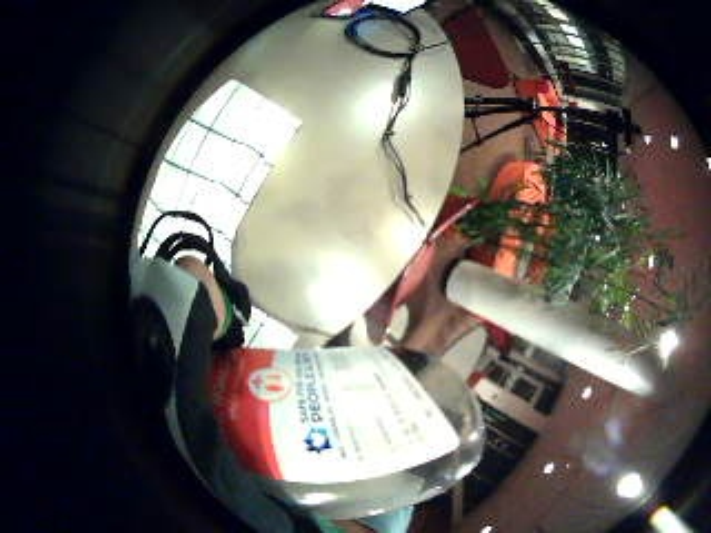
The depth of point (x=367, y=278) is 12.8 in.
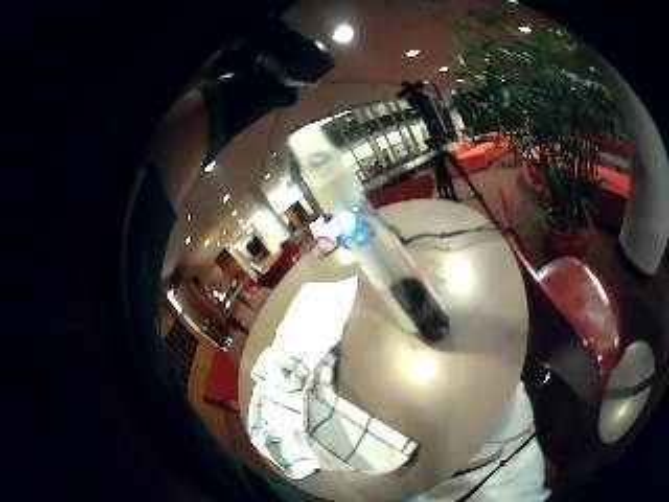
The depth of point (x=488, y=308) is 6.3 in.
